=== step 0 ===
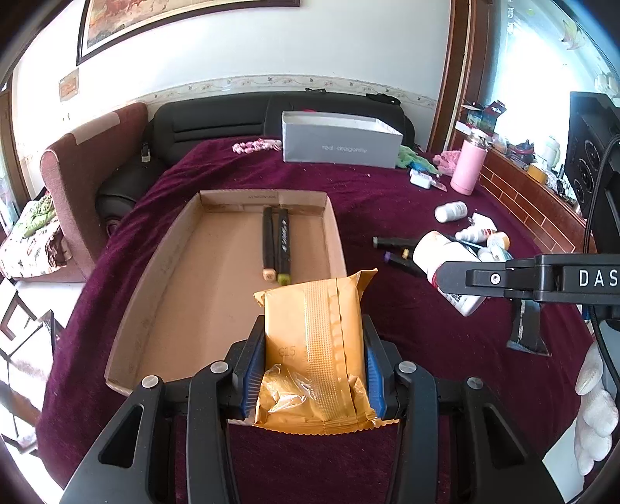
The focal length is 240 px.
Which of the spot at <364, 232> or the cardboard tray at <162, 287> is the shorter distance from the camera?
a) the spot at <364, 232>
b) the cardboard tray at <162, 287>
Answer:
b
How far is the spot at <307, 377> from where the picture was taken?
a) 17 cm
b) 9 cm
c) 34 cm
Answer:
b
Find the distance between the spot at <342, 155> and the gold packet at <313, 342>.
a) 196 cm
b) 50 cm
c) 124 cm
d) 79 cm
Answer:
b
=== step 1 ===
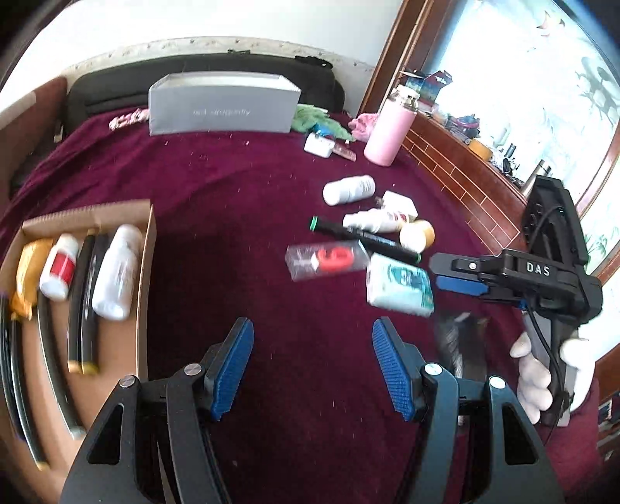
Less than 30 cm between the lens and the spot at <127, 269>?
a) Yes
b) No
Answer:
a
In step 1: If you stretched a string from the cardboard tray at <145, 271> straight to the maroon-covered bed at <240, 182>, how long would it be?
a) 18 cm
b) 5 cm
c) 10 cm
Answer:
a
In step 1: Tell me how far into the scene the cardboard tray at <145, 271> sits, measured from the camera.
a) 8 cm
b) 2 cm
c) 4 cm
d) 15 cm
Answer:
d
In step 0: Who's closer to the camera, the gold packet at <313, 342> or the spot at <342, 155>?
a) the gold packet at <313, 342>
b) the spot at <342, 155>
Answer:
a
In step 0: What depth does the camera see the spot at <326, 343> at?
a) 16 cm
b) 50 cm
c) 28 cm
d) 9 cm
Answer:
d
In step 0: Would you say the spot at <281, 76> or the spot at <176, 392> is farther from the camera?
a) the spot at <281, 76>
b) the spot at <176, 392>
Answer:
a
